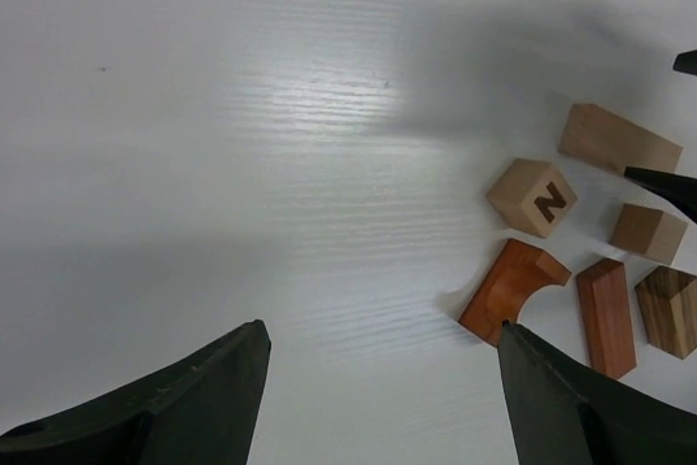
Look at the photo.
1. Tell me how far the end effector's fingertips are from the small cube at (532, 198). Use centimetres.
14.7 cm, roughly.
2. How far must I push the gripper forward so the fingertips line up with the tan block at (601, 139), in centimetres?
Roughly 16.4 cm.
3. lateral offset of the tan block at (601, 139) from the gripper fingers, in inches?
Roughly 4.8 in right.
